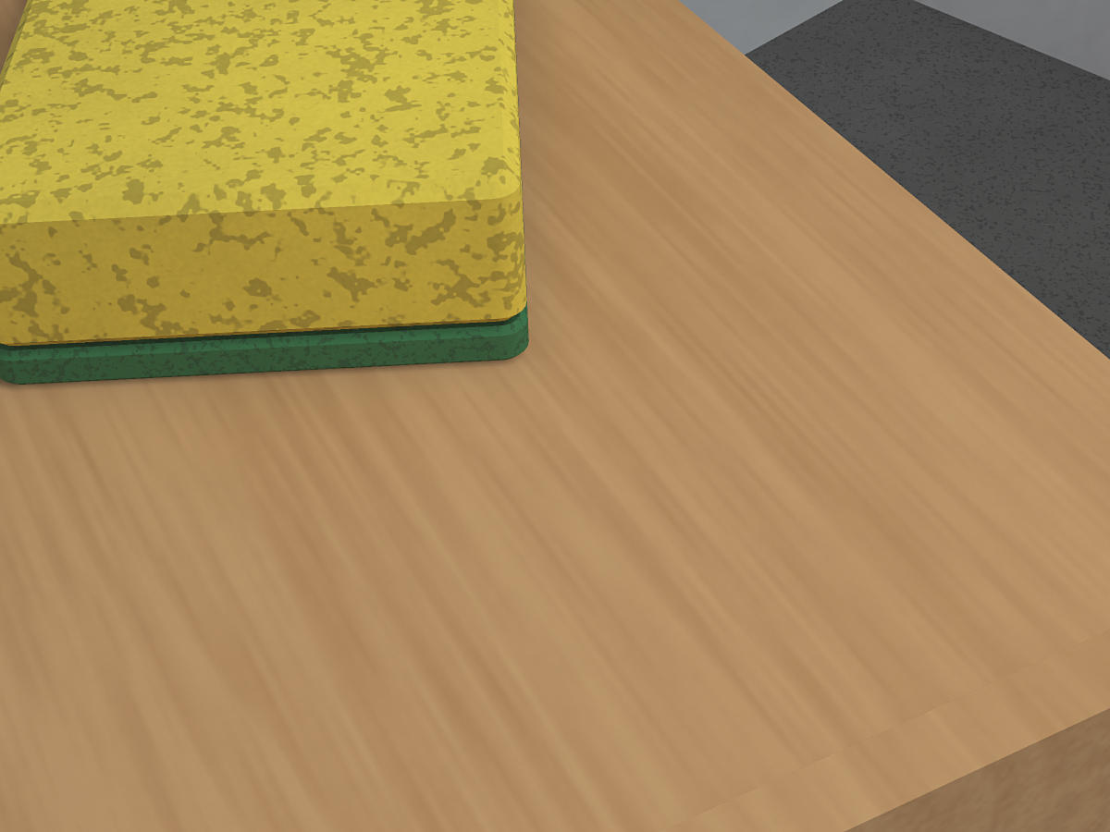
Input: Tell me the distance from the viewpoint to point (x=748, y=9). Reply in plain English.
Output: It's 266.9 centimetres away.
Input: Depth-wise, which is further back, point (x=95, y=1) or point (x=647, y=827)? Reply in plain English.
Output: That would be point (x=95, y=1).
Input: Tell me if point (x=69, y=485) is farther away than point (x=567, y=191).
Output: no
